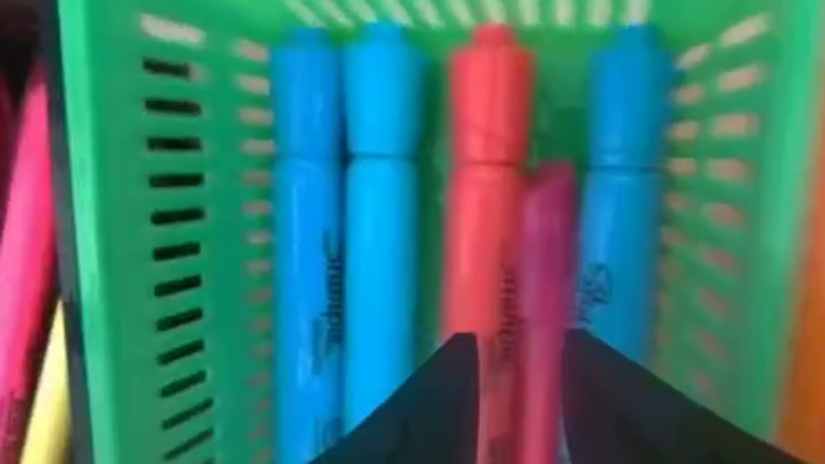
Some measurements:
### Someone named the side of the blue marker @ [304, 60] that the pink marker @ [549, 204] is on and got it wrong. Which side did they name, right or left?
left

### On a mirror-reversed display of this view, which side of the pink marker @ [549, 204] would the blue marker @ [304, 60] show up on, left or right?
right

